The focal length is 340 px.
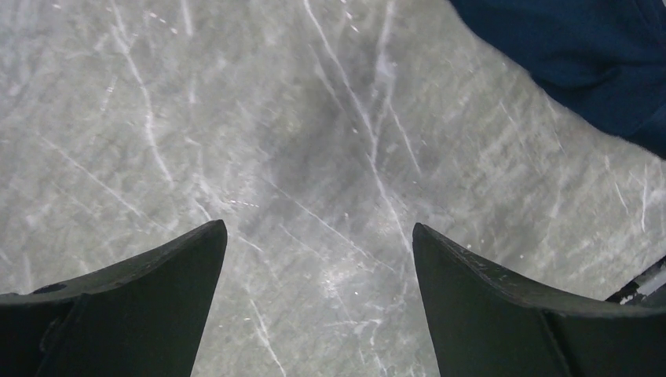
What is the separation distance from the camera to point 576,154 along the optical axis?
250 mm

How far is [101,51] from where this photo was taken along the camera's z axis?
0.730 ft

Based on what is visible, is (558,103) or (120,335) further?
(558,103)

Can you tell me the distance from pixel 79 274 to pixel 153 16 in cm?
19.7

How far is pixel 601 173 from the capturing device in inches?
9.98

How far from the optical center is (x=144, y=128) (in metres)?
0.23

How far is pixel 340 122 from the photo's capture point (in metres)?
0.24

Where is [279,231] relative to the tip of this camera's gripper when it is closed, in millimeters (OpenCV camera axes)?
(-33, 13, 105)

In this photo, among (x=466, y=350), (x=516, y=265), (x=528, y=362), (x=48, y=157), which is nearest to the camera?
(x=528, y=362)

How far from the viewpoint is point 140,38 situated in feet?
0.73

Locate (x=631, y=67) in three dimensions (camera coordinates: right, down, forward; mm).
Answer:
(204, -85, 229)

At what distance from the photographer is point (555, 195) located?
25.6 centimetres

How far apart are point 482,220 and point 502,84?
0.327 ft

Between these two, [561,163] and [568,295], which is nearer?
[568,295]

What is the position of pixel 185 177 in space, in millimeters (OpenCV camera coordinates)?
(-105, -9, 243)

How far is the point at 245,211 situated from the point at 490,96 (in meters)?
0.19

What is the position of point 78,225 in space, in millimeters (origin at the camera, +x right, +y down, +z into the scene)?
(-187, 25, 247)

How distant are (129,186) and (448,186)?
23.3cm

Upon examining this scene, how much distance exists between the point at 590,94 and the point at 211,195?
279 mm

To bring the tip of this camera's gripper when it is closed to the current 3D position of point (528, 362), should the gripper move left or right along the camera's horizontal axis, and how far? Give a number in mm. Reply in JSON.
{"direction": "right", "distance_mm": 43}

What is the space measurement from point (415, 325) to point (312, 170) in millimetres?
152

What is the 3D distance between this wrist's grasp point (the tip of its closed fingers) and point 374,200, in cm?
11.0

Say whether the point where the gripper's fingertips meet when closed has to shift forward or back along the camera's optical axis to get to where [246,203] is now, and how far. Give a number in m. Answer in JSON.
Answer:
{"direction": "forward", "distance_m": 0.099}

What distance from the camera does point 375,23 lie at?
225mm

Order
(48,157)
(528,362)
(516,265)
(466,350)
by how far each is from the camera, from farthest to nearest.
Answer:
(516,265) > (48,157) > (466,350) > (528,362)

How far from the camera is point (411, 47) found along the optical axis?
0.752 feet

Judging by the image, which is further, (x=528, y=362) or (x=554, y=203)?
(x=554, y=203)
